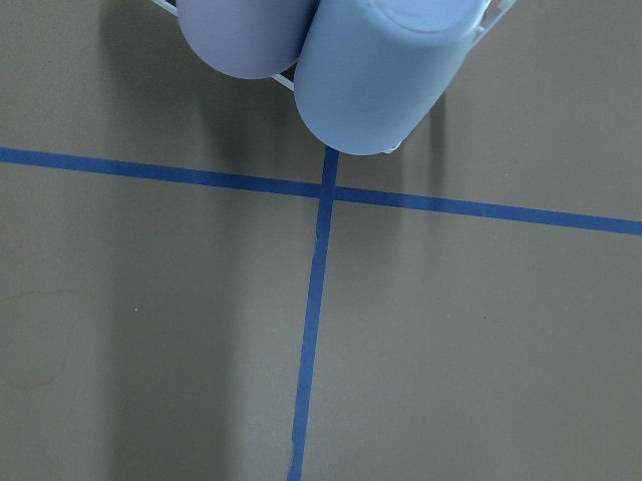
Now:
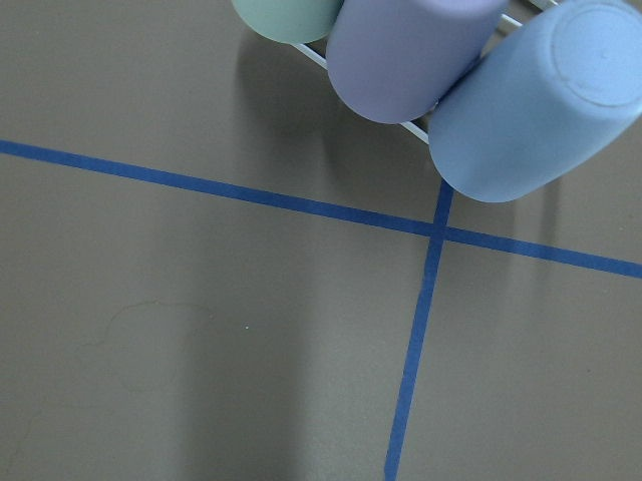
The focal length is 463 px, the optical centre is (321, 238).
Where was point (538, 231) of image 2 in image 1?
[426, 184]
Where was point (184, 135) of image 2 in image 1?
[46, 109]
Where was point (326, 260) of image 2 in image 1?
[214, 230]
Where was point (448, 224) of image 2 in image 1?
[337, 184]
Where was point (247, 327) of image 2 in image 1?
[136, 308]
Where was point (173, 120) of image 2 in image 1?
[32, 94]
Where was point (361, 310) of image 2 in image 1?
[255, 279]
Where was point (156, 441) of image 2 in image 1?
[51, 437]
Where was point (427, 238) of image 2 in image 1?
[317, 200]
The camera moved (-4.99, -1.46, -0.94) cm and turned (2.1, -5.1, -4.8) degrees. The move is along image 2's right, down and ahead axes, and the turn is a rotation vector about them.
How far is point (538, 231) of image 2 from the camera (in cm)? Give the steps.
Same point in image 1: (426, 184)
Lens distortion: small
Corrected for the turn = (426, 184) rotated by (-2.1, 5.1, 4.8) degrees = (473, 211)
Disparity in x = 473 - 538 = -65 px
Pixels from centre = 473 - 321 = 152 px
Depth = (focal length * move right - pixels from centre * move ahead) / disparity = (463 * (-4.99) - 152 * (-0.94)) / (-65) = (-2310.37 - (-142.88)) / (-65) = -2167.49 / (-65) = 33.3 cm
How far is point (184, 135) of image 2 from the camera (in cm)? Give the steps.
Same point in image 1: (46, 109)
Lens distortion: small
Corrected for the turn = (46, 109) rotated by (-2.1, 5.1, 4.8) degrees = (112, 113)
Disparity in x = 112 - 184 = -72 px
Pixels from centre = 112 - 321 = -209 px
Depth = (focal length * move right - pixels from centre * move ahead) / disparity = (463 * (-4.99) - (-209) * (-0.94)) / (-72) = (-2310.37 - 196.46) / (-72) = -2506.83 / (-72) = 34.8 cm
